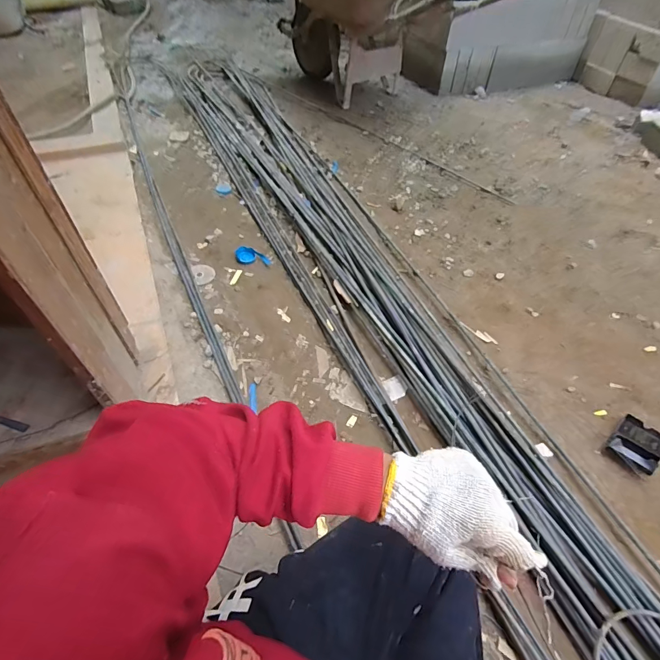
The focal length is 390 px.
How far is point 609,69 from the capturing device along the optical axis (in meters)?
2.156

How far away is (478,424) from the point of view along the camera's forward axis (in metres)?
0.802

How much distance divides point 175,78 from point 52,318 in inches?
78.65

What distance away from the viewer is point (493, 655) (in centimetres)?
55.4

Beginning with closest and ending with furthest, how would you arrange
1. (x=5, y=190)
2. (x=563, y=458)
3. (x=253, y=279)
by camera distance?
(x=5, y=190) → (x=563, y=458) → (x=253, y=279)

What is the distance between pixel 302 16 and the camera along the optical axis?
199.8 cm

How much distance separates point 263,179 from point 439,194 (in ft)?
2.110

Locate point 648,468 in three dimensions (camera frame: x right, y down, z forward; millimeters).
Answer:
(633, 278, 747)

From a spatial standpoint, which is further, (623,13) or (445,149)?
(623,13)

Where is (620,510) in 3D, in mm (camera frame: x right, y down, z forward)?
(560, 351, 718)

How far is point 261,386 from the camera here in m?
0.876

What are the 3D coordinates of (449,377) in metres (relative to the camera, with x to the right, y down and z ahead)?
(0.276, 0.113, 0.887)

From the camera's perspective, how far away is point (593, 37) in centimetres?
218.3

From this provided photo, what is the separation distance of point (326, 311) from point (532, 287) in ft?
2.052

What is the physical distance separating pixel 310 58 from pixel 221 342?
1819 millimetres

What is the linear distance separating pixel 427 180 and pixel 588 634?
4.708ft

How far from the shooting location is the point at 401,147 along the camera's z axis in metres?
1.700

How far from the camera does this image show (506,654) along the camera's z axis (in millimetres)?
556

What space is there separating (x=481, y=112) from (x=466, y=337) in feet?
4.907

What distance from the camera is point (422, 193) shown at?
1.478m

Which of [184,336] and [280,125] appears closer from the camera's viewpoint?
[184,336]

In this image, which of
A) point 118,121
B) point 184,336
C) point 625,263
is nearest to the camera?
point 184,336

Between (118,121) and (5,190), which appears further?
(118,121)
